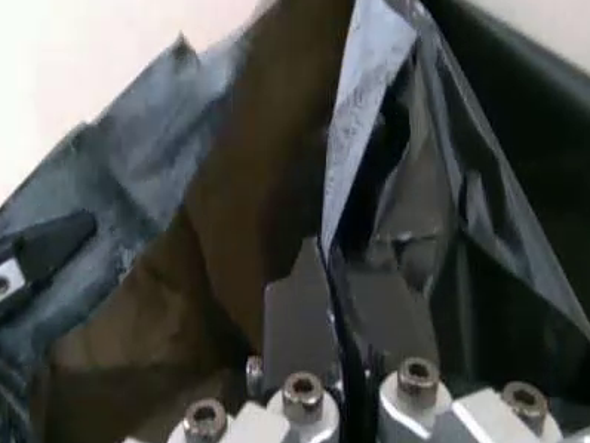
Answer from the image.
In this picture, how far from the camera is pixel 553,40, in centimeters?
Its depth is about 38.7 cm.
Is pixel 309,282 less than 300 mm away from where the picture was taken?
yes
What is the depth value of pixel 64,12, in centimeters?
Its depth is about 52.7 cm.
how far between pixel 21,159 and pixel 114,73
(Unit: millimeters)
Looks like 196 mm.
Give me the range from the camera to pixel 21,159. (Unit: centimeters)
62.4 cm or so.
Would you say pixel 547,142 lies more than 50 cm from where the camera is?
no
